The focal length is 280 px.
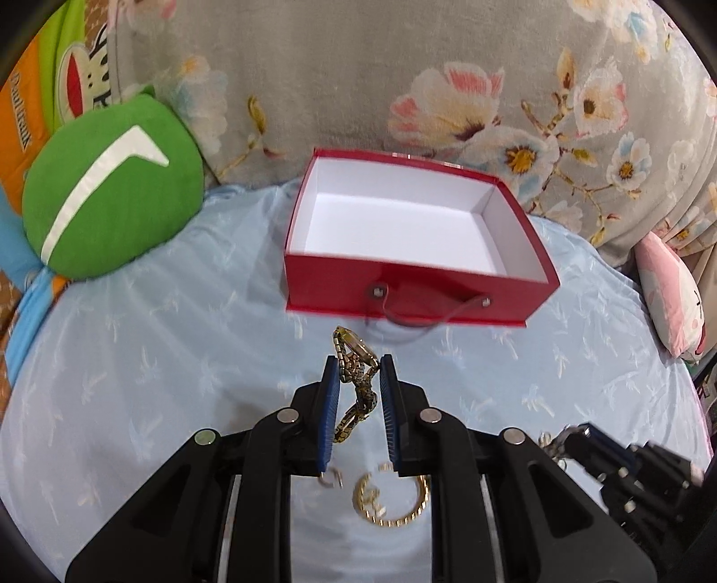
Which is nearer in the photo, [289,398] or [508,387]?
[289,398]

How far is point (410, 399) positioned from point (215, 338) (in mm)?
249

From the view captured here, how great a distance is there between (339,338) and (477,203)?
447 millimetres

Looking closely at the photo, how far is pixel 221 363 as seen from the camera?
250 mm

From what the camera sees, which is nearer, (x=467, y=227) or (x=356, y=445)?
(x=356, y=445)

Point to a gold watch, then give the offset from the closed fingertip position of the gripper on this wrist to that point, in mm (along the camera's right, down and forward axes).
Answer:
(354, 354), offset (-2, -4, 3)

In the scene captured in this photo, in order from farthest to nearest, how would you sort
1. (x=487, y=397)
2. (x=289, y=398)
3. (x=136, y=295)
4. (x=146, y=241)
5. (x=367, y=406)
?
(x=146, y=241) > (x=136, y=295) > (x=487, y=397) > (x=289, y=398) > (x=367, y=406)

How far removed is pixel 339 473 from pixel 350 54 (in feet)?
1.66

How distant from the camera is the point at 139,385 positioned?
208 millimetres

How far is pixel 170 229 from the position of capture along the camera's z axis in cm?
37.3

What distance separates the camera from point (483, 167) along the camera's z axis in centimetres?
45.2

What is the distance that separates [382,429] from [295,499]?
0.10m

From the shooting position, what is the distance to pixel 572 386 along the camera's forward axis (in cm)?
27.6

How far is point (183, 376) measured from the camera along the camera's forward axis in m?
0.23

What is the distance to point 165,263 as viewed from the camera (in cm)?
33.5

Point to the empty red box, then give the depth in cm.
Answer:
(417, 278), 27.2 cm

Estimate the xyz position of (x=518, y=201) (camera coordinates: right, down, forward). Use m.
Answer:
(0.353, -0.198, 0.510)

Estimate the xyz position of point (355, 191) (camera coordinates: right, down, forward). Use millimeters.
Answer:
(-5, -175, 462)

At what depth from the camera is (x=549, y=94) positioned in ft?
0.95
